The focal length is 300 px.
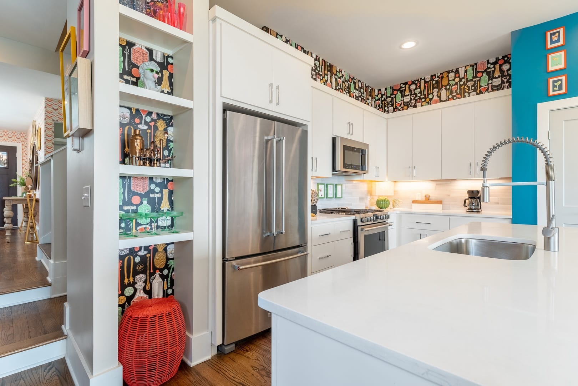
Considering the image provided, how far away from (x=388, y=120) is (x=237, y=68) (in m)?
3.16

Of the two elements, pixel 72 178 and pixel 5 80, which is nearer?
pixel 72 178

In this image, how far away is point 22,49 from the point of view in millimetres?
3506

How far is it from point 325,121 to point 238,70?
4.98ft

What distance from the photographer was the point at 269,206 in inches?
94.8

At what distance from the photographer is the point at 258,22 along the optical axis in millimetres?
3154

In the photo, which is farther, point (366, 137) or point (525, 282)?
point (366, 137)

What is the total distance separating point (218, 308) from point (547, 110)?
3642 mm

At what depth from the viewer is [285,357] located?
2.56ft

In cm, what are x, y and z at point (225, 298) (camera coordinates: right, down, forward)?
(-45, 75, 217)

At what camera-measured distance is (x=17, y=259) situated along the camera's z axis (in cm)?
385

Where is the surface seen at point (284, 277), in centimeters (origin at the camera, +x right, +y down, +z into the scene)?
(-3, 71, 256)

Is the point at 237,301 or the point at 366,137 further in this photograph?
the point at 366,137

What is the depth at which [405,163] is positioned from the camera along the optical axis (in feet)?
14.9

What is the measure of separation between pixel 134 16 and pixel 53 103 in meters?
4.07

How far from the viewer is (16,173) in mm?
7652

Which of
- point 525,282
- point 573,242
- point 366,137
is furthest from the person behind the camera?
point 366,137

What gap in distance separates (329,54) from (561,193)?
2.92 m

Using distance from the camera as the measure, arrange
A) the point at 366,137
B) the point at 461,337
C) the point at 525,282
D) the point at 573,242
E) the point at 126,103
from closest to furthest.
1. the point at 461,337
2. the point at 525,282
3. the point at 573,242
4. the point at 126,103
5. the point at 366,137

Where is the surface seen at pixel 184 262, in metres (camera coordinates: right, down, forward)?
(-0.74, 0.49, 2.16)

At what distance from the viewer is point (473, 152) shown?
390cm

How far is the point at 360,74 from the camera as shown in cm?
445

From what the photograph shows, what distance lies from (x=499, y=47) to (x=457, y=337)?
13.8ft
